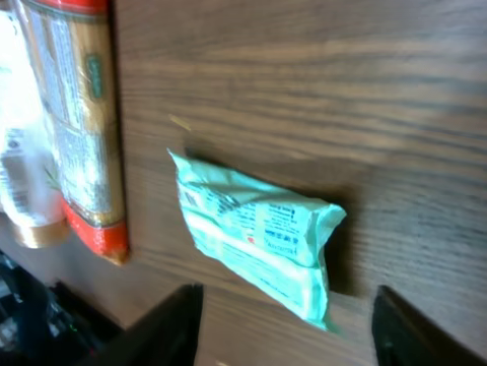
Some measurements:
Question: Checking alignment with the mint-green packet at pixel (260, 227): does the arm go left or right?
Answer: Left.

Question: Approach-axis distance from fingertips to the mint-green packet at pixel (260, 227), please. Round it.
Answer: ~3in.

